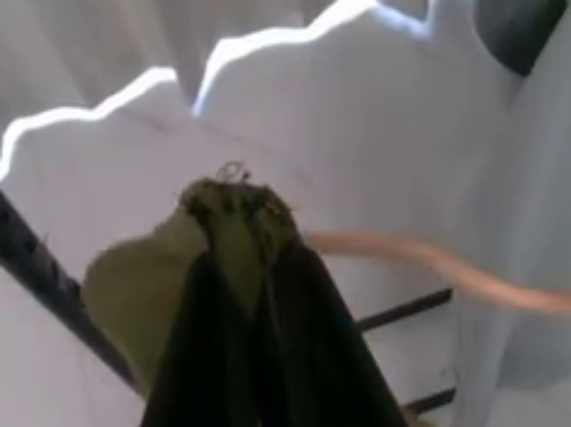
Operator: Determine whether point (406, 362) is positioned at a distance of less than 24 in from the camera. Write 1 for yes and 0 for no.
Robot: 0
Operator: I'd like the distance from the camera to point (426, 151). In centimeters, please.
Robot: 133.6 cm.
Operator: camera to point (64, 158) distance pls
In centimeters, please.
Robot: 142.0 cm.
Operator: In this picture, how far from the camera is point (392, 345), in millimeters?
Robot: 1175 mm.
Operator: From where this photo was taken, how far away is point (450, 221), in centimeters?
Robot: 126.8 cm.
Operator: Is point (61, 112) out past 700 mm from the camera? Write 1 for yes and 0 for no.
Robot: 1
